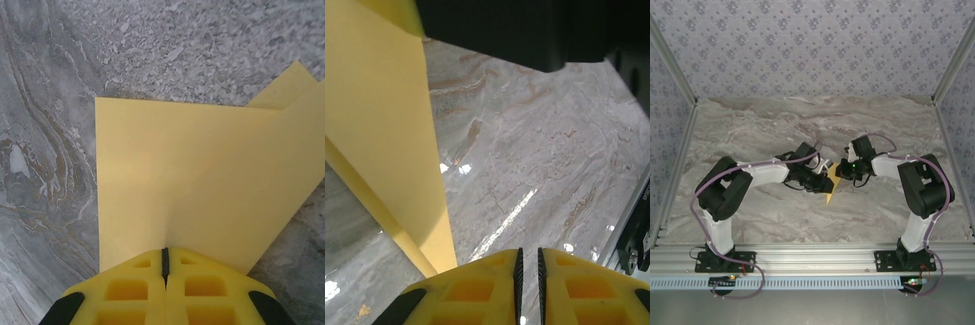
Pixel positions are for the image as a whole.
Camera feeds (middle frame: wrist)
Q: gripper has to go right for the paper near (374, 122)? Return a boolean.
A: false
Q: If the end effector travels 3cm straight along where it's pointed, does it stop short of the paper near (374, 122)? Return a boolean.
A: false
